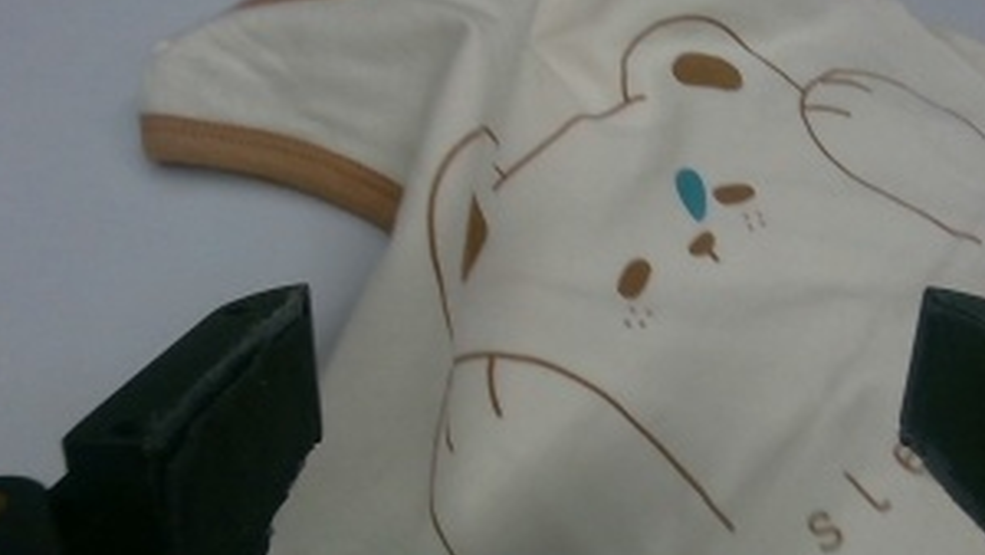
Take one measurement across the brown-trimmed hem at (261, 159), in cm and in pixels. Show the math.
Physical size ≈ 7.1 cm
Opposite edges: (143, 124), (398, 201)
Size in pixels = √((398 - 143)² + (201 - 124)²) = 266 px
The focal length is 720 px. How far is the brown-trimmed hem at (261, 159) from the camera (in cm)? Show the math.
Distance from the camera = focal length × physical size / size in pixels = 720 × 7.1 / 266 = 19.2 cm
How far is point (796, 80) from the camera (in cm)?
23.0
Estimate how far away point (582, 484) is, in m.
0.155
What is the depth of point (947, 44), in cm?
24.9
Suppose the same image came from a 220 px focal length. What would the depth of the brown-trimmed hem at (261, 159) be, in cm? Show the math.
Distance from the camera = focal length × physical size / size in pixels = 220 × 7.1 / 266 = 5.9 cm
